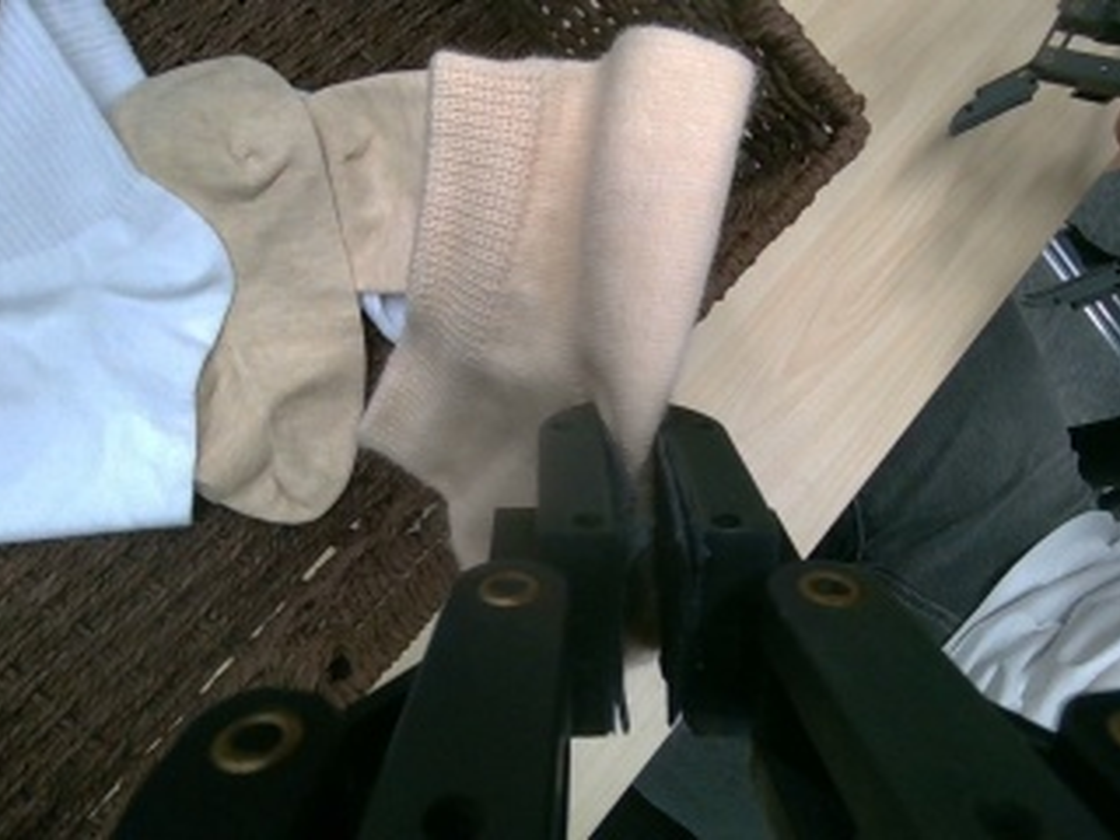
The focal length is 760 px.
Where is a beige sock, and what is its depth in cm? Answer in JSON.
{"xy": [211, 120], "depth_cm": 25.6}
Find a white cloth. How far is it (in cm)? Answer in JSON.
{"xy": [85, 278], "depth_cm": 25.8}
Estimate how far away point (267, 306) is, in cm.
28.0
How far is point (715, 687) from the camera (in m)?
0.081
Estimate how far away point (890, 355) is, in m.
0.393
